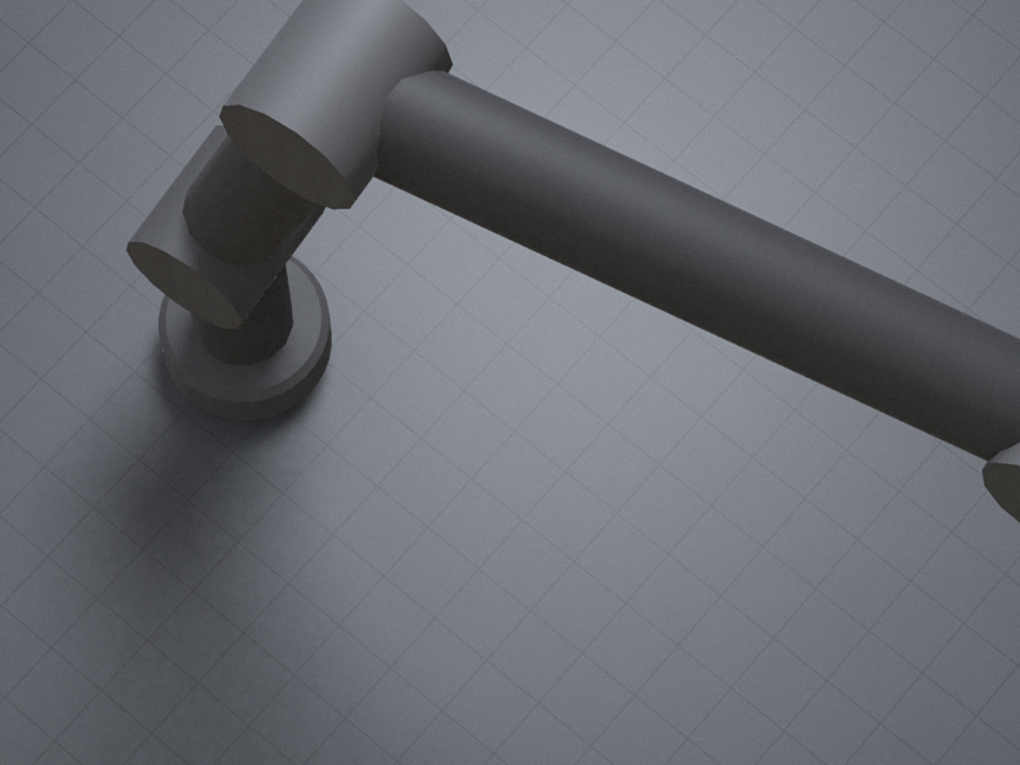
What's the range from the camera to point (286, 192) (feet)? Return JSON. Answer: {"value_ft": 5.0}
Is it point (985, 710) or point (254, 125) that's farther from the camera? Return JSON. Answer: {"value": "point (985, 710)"}
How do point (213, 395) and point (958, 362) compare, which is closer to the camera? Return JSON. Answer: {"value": "point (958, 362)"}
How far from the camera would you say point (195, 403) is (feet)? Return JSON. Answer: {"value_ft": 5.9}
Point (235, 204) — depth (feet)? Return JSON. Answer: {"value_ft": 5.1}
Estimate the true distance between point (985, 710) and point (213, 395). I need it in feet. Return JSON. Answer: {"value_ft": 1.4}
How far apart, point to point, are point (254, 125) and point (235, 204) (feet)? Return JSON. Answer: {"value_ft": 0.5}
